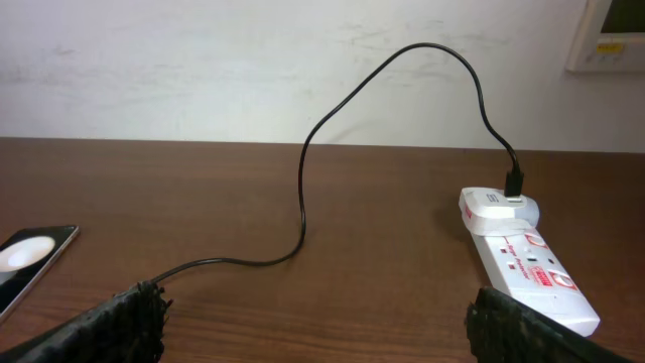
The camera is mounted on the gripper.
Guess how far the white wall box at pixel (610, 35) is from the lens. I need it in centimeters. 48.2 centimeters or so.
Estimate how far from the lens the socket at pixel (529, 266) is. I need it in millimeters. The depth is 300 millimeters.
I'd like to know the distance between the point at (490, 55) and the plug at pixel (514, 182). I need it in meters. Close to 0.279 meters.
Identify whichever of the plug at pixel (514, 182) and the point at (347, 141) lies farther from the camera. My answer is the point at (347, 141).
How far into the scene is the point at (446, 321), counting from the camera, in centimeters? It's 28.4 centimeters away.
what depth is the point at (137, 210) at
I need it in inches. It's about 17.5 inches away.
